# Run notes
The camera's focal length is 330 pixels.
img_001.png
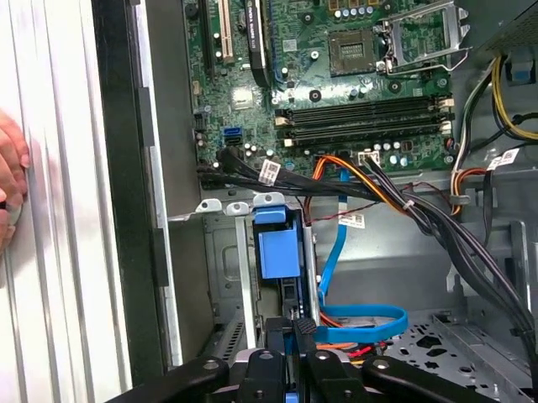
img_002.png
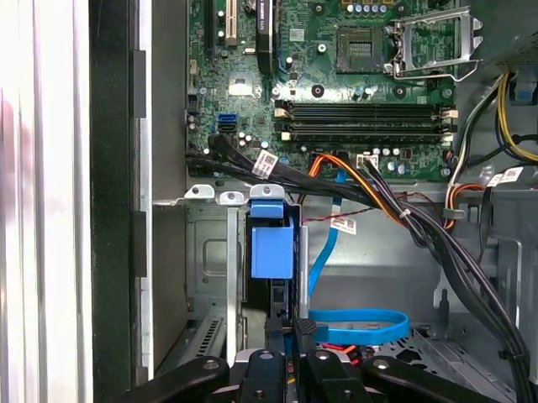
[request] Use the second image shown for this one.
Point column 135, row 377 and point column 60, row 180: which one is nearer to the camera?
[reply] point column 135, row 377
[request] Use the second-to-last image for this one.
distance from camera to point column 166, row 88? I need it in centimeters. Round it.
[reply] 25
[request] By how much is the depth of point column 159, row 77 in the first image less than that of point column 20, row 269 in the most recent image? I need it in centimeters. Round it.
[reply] 10
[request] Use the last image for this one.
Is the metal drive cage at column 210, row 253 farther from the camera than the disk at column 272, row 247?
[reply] yes
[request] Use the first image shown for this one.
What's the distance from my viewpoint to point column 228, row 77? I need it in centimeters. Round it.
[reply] 33
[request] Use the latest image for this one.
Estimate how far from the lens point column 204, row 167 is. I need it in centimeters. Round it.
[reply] 30
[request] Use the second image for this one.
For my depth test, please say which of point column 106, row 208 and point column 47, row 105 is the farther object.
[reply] point column 47, row 105
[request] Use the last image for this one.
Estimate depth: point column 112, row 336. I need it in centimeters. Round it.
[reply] 16
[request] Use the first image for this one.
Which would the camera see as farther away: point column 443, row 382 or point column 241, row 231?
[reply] point column 241, row 231
